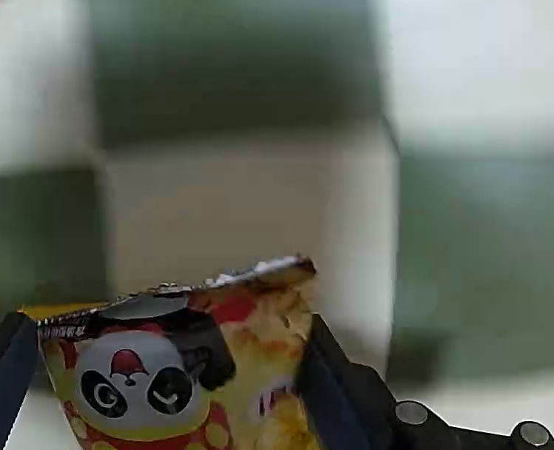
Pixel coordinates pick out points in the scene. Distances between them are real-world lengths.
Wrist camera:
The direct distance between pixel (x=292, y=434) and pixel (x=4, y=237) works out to 10.5 cm.
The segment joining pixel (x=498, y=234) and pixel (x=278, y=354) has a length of 7.4 cm.
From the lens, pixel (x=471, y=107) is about 11.3 cm away.
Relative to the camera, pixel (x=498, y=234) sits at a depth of 12.6 cm.
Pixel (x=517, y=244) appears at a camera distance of 12.7 cm.
